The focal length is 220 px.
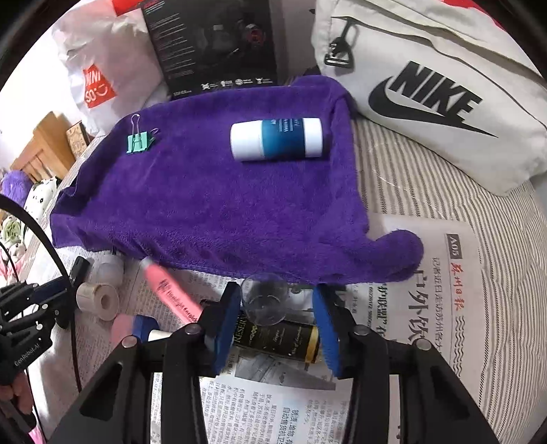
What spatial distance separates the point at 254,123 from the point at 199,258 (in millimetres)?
119

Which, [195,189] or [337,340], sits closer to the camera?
[337,340]

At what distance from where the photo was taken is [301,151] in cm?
17.2

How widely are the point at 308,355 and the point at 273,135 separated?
0.16m

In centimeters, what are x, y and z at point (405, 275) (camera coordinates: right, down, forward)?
(8.4, 3.3, 11.6)

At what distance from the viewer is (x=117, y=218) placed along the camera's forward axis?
18.0cm

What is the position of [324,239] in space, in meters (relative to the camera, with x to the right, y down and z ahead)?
(0.026, 0.009, 0.107)

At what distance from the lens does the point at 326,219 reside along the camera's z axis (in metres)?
0.14

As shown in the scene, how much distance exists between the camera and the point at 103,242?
0.498 feet

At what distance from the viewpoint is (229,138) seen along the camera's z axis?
0.22 m

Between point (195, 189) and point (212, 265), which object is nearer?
point (212, 265)

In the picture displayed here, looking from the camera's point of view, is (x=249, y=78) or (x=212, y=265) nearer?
(x=212, y=265)

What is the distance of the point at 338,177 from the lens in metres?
0.14

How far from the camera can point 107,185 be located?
21.8 cm

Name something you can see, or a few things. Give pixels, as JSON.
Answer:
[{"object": "small clear glass cup", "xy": [266, 302]}]

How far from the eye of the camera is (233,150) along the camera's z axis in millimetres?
173

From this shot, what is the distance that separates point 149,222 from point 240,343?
131 millimetres

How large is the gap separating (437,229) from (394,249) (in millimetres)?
71
